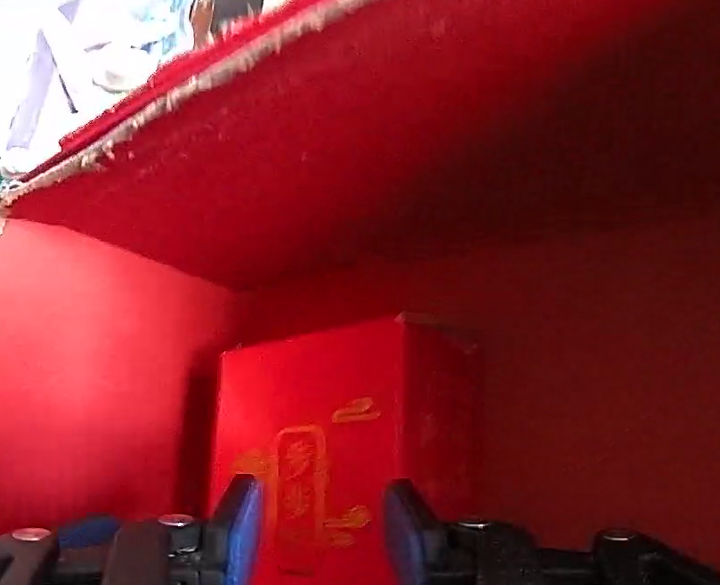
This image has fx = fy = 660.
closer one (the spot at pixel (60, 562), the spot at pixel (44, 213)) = The spot at pixel (60, 562).
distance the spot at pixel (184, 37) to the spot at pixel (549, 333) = 16.6 in.
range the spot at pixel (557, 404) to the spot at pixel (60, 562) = 6.4 in.
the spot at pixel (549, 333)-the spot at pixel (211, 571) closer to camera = The spot at pixel (211, 571).
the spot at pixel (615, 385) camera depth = 7.6 in.
